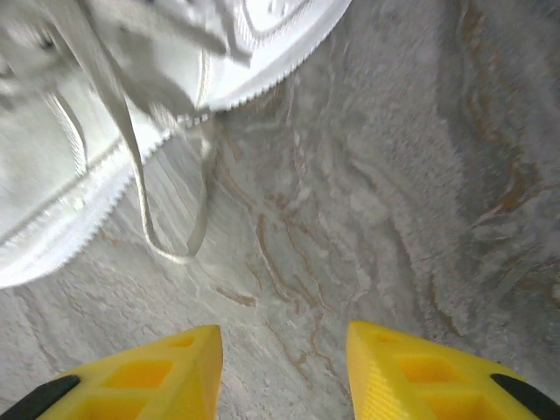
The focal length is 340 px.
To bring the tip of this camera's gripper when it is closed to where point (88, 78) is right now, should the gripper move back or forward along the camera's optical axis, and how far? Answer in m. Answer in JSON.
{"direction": "forward", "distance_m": 0.018}

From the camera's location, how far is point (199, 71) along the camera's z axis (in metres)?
0.15

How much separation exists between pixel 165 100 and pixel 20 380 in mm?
190

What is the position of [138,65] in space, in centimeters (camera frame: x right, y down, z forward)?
(-5.3, -5.4, 12.5)

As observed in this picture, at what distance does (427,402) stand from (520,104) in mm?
201

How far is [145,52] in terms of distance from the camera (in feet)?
0.41

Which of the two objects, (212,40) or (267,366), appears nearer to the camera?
(212,40)

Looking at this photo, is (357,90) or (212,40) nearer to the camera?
(212,40)

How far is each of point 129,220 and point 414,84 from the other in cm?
18.2

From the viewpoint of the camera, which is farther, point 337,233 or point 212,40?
point 337,233

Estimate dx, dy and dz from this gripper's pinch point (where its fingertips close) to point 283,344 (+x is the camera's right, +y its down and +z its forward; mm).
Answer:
(0, 43, 106)

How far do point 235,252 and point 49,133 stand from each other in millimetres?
112

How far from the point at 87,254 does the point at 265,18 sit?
161 mm

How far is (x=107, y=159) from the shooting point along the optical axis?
13.6 centimetres

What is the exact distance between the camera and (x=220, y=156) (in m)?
0.20

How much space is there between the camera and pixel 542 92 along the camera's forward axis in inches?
7.67

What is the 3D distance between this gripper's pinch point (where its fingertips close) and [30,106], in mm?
103

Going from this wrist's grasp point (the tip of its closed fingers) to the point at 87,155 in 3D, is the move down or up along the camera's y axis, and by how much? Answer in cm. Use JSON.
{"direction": "up", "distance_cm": 5.6}

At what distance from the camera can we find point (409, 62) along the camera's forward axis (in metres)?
0.20

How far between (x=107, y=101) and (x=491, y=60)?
7.99 inches

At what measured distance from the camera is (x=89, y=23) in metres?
0.11

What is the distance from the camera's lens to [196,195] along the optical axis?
0.20 metres

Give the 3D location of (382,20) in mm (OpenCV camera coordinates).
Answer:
(58, -109, 195)

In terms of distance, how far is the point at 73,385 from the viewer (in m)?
0.06

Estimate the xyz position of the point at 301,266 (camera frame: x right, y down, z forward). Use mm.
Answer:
(12, 32, 198)
